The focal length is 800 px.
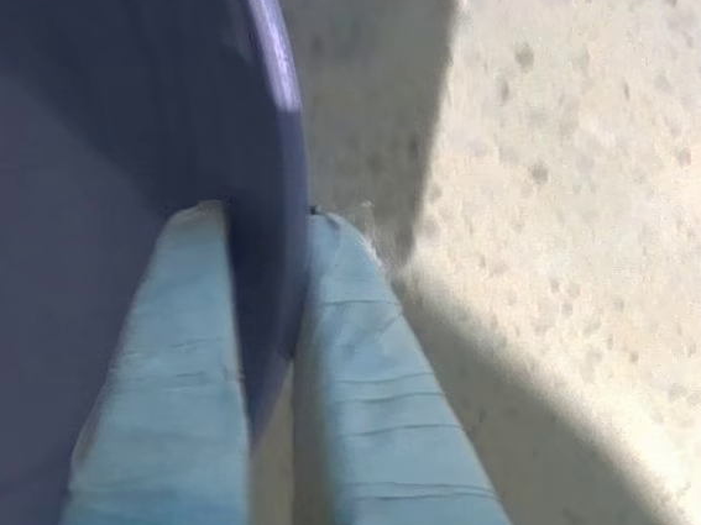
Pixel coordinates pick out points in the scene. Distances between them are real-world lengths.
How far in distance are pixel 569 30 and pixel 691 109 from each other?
27 millimetres

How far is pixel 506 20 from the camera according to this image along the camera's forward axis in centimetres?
13.4

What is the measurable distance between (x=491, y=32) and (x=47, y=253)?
8.5cm

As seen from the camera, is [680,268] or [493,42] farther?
[680,268]

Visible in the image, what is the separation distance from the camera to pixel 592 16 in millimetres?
136

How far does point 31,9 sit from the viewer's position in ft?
0.392

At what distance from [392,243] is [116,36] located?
6.3 centimetres

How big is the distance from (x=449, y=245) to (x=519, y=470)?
6.6cm

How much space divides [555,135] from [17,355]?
0.350 feet

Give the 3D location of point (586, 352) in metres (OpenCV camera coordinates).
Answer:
(0.046, 0.018, 0.176)

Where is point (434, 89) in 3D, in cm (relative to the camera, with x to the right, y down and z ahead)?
(1.3, -2.9, 13.8)

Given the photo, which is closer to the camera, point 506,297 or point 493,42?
point 493,42

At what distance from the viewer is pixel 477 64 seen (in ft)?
0.449

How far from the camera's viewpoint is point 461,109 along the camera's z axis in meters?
0.141

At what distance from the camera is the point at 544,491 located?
19.8 cm

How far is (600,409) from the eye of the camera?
18.5 cm

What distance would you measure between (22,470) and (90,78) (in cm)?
8.5

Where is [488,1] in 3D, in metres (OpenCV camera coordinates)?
(0.020, -0.041, 0.132)

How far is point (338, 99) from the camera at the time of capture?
13.5cm

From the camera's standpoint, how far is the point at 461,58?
0.445 feet
